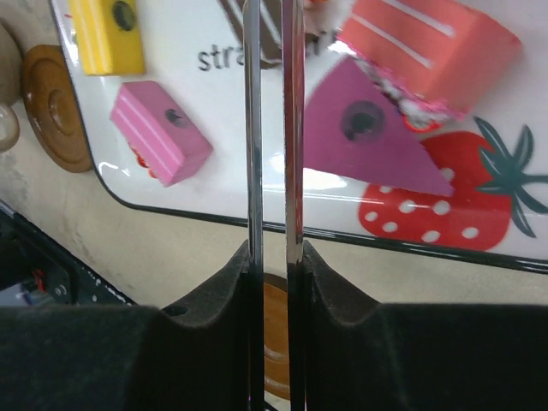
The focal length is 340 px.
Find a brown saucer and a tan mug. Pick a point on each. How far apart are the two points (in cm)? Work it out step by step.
Brown saucer: at (48, 94), depth ≈ 29.8 cm
Tan mug: at (12, 123), depth ≈ 30.0 cm
Gap in the image plane ≈ 4.3 cm
Depth gap = 30.0 - 29.8 = 0.2 cm
Distance = √(gap in the image plane² + depth gap²) = √(4.3² + 0.2²) = 4.3 cm
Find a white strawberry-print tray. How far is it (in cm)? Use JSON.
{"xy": [491, 154], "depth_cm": 15.0}
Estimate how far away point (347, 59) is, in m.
0.132
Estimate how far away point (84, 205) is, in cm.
34.7
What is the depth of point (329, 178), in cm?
19.5
